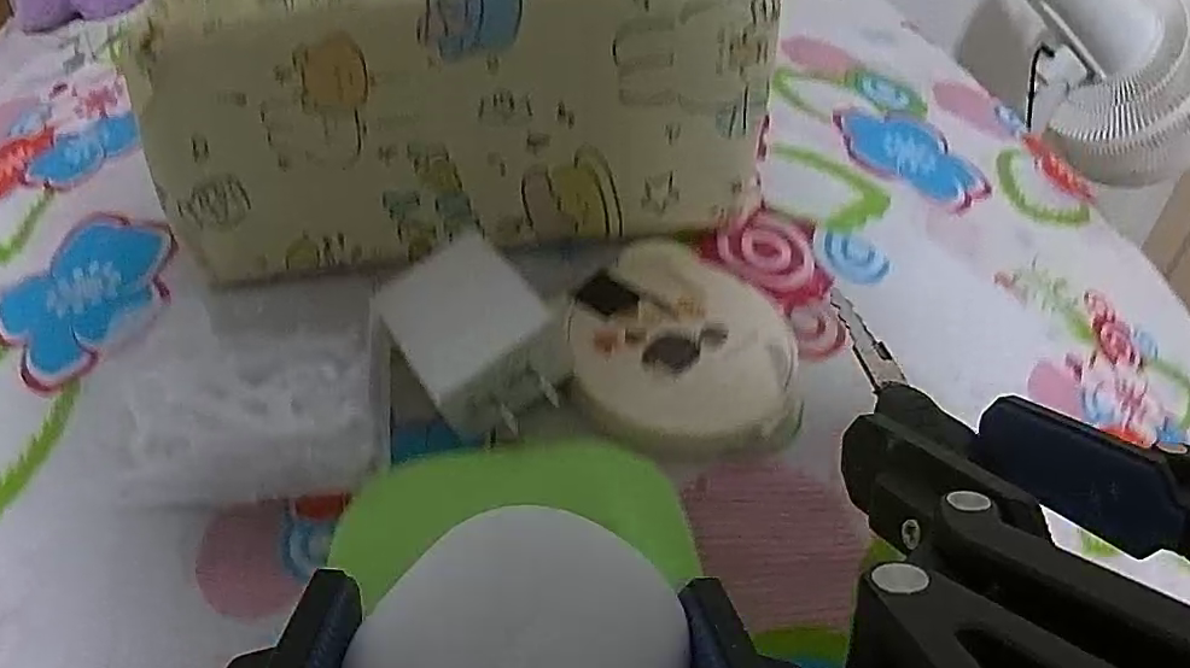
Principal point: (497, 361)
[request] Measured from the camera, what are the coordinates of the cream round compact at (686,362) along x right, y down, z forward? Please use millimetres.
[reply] (53, -11, 221)
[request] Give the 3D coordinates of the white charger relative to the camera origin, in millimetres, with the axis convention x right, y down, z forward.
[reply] (-13, -22, 205)
